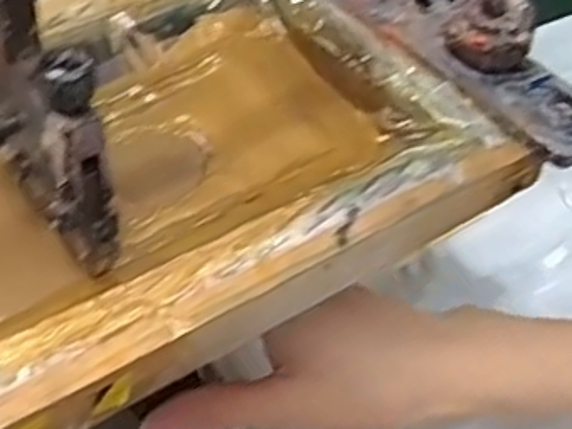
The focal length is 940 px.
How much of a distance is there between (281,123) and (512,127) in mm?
81

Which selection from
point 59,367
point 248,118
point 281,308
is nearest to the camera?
point 59,367

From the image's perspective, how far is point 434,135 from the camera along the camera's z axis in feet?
1.05

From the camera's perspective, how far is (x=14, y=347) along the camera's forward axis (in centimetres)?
24.5

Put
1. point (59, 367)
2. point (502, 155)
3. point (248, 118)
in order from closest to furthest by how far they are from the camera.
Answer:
point (59, 367) < point (502, 155) < point (248, 118)

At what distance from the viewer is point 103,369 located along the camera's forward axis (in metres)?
0.24

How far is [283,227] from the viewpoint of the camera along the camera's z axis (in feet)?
0.93

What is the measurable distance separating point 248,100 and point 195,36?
39 millimetres

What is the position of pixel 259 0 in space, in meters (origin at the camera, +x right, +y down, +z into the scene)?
(-0.011, -0.086, 0.380)

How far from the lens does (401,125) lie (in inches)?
13.17

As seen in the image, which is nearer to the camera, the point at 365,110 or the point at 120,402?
the point at 120,402

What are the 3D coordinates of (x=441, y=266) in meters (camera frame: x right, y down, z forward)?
(0.085, 0.028, 0.520)

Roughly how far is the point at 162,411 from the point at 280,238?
0.370ft

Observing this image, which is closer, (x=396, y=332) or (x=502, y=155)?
(x=502, y=155)

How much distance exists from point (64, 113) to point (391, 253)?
10.9cm

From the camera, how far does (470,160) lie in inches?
12.15

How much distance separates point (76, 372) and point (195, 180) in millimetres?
101

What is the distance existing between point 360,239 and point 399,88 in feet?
0.25

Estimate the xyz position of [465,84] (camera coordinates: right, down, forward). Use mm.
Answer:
(62, -45, 329)

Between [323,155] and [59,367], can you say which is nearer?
[59,367]

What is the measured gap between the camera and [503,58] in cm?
32.6

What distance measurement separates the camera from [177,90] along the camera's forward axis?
1.173 feet

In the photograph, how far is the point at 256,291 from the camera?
0.874ft
